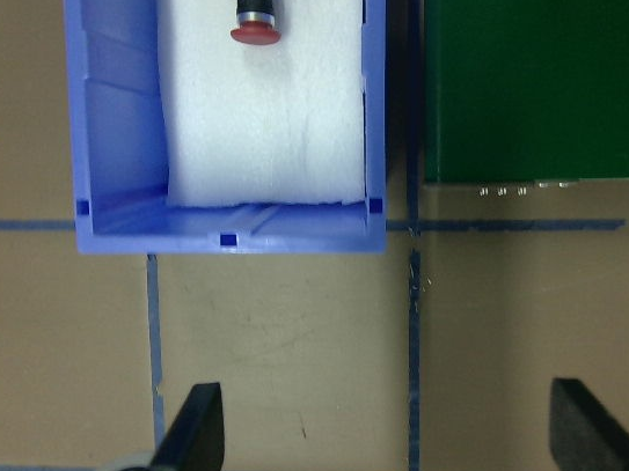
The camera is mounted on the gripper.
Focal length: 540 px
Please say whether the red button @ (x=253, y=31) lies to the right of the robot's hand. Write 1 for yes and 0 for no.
0
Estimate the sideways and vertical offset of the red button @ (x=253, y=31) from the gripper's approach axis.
left by 0.081 m, up by 0.157 m
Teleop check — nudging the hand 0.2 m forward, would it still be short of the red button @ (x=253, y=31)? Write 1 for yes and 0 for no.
1
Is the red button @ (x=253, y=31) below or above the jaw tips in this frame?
above
